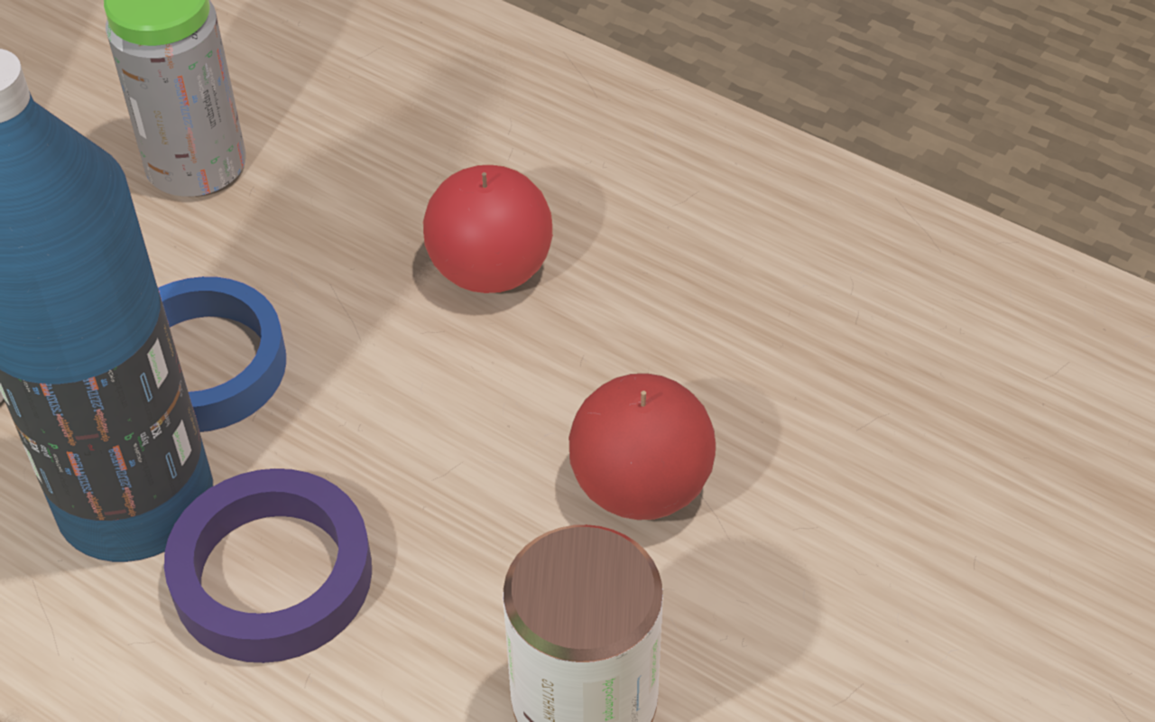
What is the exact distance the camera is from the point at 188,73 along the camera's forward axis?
105.9cm

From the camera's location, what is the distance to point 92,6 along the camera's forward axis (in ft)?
4.13

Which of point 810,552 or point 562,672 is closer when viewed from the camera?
point 562,672

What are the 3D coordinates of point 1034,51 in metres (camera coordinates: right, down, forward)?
(0.616, -0.417, 2.415)

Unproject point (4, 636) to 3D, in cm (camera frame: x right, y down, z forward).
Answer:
(-30.1, 14.5, 93.9)

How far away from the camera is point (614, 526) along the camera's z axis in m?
0.98

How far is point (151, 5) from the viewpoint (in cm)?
104.2

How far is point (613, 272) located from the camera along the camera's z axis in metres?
1.10

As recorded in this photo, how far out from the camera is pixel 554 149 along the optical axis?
45.84 inches

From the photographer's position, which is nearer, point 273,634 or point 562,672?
point 562,672

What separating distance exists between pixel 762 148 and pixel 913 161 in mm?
1170

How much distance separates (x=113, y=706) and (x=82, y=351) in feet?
0.65

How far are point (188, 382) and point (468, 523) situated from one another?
19.6 cm

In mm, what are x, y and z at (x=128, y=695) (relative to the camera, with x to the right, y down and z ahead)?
(-230, 171, 916)

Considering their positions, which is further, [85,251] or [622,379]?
[622,379]

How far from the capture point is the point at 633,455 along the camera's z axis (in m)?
0.93

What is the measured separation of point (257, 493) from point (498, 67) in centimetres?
38.7

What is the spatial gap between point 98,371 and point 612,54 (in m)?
0.50

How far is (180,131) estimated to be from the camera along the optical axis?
108.9 centimetres

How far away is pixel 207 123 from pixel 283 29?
6.79 inches

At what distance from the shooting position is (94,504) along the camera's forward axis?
0.93 metres
